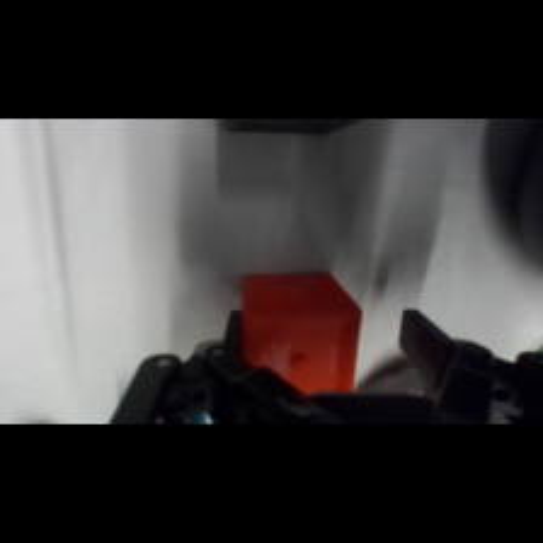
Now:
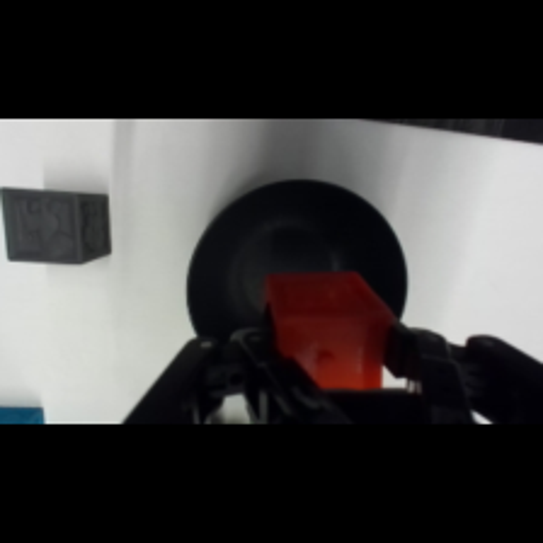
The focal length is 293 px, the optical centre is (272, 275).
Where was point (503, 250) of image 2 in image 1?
out of view
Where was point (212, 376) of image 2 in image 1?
on the gripper
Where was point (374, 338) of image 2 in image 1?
moved
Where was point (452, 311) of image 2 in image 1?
out of view
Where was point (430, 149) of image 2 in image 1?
out of view
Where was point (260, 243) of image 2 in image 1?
out of view
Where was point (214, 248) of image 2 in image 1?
out of view
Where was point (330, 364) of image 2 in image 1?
moved
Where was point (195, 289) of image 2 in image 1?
out of view
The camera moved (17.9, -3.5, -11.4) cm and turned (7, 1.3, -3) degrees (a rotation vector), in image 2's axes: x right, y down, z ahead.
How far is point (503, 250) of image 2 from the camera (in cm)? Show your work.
Same point in image 1: out of view, so can't triangulate
Depth by eye ≈ 30.0 cm
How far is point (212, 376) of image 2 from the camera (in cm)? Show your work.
Same point in image 1: it moves with the camera, so can't triangulate
Depth by eye ≈ 10.4 cm
